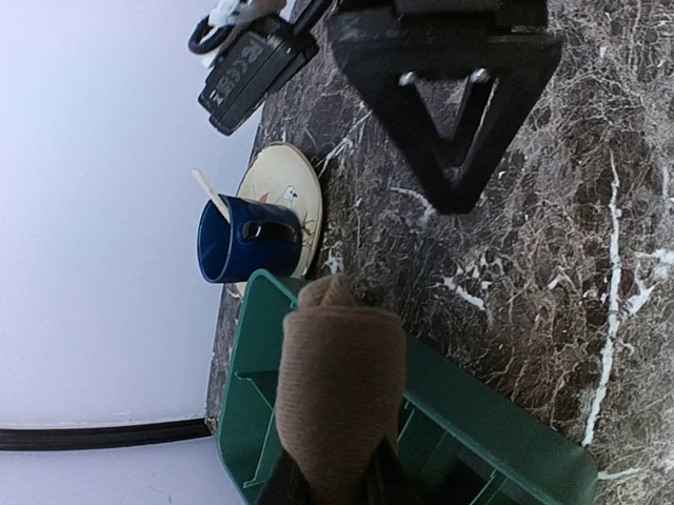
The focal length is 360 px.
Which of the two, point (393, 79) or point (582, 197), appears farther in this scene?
point (582, 197)

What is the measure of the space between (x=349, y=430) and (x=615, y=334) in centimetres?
17.9

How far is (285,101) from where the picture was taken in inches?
17.83

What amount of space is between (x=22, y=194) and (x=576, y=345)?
60.2cm

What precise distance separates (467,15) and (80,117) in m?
0.491

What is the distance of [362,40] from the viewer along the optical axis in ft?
0.286

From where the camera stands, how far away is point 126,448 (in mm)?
533

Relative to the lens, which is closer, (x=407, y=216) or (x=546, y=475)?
(x=546, y=475)

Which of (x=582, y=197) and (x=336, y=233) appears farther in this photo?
(x=336, y=233)

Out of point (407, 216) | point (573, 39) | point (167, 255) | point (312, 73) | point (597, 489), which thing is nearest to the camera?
point (597, 489)

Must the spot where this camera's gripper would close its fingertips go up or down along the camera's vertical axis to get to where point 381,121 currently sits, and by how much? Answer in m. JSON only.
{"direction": "up", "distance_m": 0.095}

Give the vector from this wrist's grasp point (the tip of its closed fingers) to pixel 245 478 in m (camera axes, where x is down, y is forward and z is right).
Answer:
(0.186, 0.236, -0.089)

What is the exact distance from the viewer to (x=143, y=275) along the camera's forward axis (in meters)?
0.503

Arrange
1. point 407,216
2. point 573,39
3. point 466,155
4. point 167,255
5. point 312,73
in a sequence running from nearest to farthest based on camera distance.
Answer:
1. point 466,155
2. point 573,39
3. point 407,216
4. point 312,73
5. point 167,255

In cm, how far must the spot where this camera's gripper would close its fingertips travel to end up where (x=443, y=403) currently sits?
10.4

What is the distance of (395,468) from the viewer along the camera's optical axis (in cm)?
6.6

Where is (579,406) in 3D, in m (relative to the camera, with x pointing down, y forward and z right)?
(0.091, 0.166, 0.150)

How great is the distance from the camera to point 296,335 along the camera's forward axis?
3.09 inches

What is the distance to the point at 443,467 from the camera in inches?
9.03

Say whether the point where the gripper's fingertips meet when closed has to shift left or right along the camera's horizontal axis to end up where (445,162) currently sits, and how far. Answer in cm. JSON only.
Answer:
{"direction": "right", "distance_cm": 4.1}

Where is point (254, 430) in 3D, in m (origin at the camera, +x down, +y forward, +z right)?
(0.191, 0.355, -0.080)

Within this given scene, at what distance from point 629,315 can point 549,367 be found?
6.0 cm

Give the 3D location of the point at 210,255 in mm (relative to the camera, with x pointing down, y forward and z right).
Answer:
(1, 382, -129)

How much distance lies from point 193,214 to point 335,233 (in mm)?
273

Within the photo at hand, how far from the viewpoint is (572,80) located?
0.588ft

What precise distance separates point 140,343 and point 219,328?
13.9 centimetres

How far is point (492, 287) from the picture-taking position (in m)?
0.224
